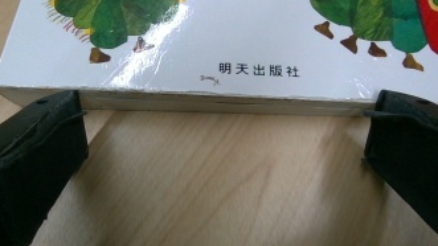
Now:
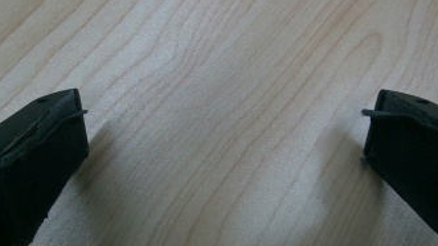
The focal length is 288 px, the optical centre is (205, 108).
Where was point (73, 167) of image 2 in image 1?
on the gripper
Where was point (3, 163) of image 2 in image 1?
on the gripper
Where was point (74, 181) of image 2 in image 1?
on the gripper
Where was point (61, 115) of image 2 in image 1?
on the gripper
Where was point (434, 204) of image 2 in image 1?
on the gripper
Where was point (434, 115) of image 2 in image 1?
on the gripper
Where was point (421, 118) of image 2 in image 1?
on the gripper
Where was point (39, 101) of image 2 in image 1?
on the gripper
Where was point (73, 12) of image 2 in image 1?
out of view
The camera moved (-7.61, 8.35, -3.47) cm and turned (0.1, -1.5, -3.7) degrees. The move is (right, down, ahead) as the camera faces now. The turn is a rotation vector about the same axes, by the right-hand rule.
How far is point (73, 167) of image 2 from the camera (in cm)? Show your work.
Same point in image 1: it moves with the camera, so can't triangulate
Depth ≈ 7.6 cm
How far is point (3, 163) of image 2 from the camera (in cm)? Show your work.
Same point in image 1: it moves with the camera, so can't triangulate
Depth ≈ 5.2 cm
